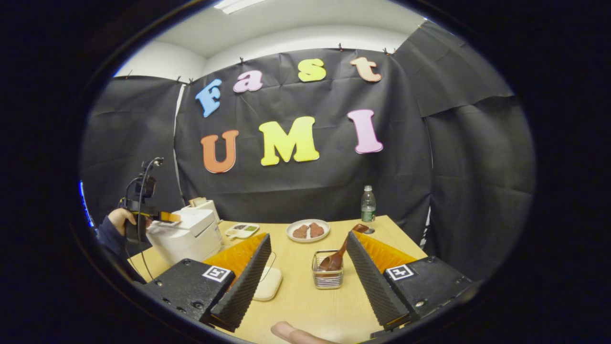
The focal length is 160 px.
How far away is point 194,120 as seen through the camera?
89.9 cm

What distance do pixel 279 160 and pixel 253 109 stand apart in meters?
0.437

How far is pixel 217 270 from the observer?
6.1 centimetres

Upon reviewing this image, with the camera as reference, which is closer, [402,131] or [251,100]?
[402,131]

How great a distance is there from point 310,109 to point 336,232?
0.802 metres

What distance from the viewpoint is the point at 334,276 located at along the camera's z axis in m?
0.284

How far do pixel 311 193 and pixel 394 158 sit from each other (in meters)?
0.567

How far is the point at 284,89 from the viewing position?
2.878ft

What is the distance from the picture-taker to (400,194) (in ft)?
2.772

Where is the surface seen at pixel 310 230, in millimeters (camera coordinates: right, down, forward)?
(21, 285, 651)

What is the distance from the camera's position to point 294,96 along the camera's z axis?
0.881 m

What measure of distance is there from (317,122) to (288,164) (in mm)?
344

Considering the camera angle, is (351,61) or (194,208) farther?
(351,61)

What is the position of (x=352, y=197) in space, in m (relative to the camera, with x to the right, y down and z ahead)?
(0.280, 0.155, 0.881)

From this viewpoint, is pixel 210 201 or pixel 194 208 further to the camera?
pixel 210 201

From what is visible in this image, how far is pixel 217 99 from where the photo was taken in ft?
2.912

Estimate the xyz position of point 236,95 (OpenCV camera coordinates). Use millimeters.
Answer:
(-507, -650, 887)

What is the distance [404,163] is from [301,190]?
26.58 inches

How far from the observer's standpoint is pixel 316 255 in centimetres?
38.3

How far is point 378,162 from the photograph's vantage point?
0.852 m

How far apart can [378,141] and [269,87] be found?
0.827 metres
